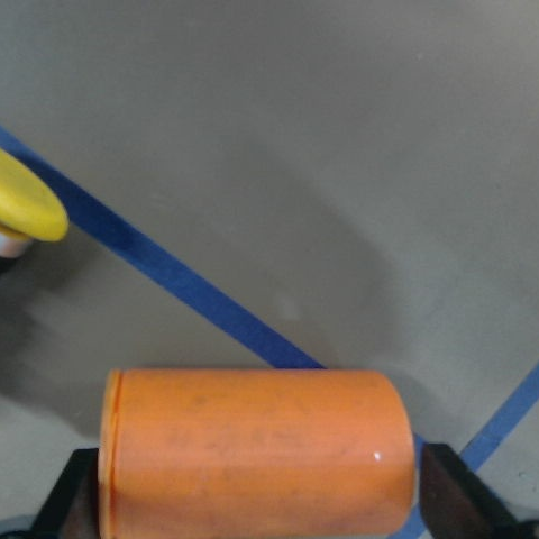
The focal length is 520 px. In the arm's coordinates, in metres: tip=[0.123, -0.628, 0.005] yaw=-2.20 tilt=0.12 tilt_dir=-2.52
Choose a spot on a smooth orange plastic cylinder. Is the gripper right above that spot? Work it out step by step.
Smooth orange plastic cylinder: pixel (211, 454)
Going straight down, the gripper lands at: (256, 458)
Error right in the image ~ -0.016 m
Error up in the image ~ 0.017 m
Image right, in the arm's axes = (cos(yaw), sin(yaw)) = (cos(-2.20), sin(-2.20)) = (-0.589, -0.808)
Image up, in the arm's axes = (-sin(yaw), cos(yaw)) = (0.808, -0.589)
Move = error right * image right + error up * image up = -0.016 * (-0.589, -0.808) + 0.017 * (0.808, -0.589) = (0.023, 0.003) m
New position = tip + move = (0.123, -0.628) + (0.023, 0.003) = (0.146, -0.625) m
Length of the move = sqrt(0.023**2 + 0.003**2) = 0.023 m
Lined up (within 0.02 m)? 0.023 >= 0.02, so no
